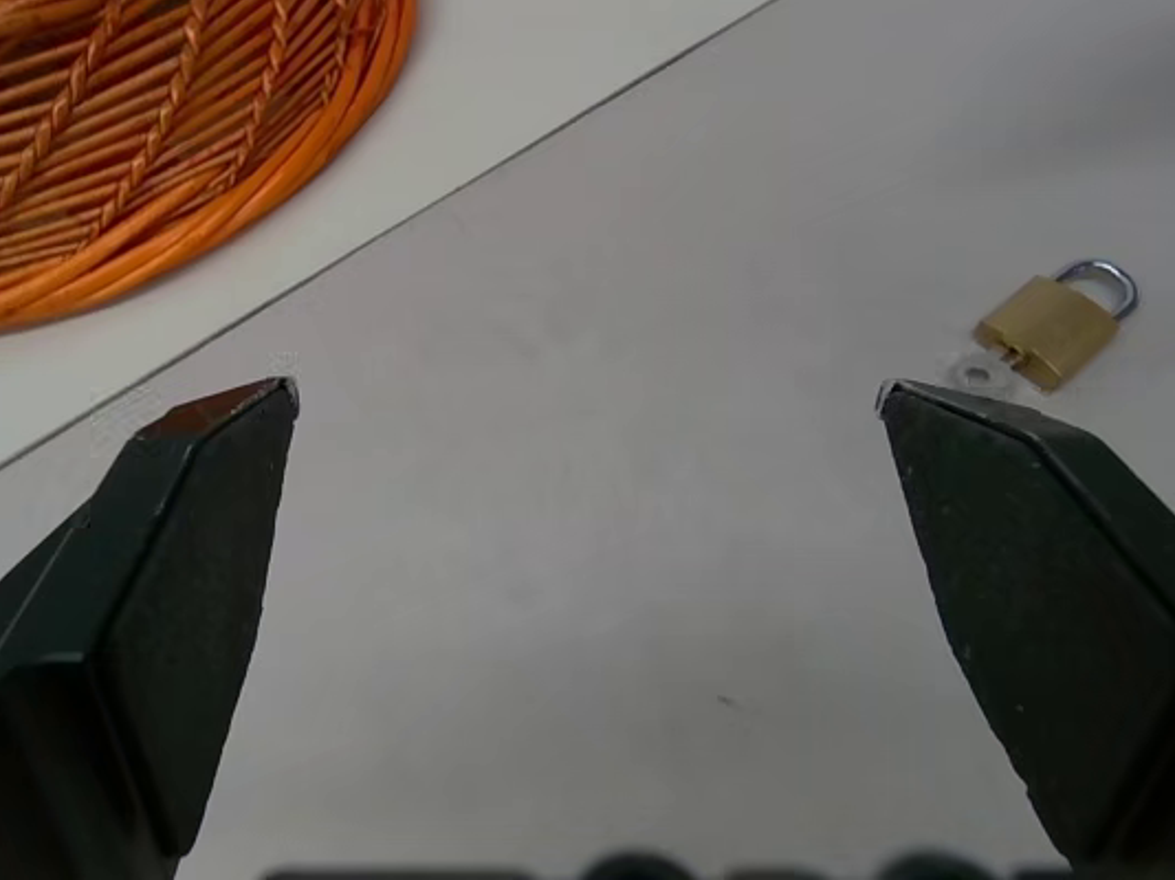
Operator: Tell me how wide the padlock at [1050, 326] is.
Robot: 1.0 inches
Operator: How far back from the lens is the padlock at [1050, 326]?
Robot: 8.6 inches
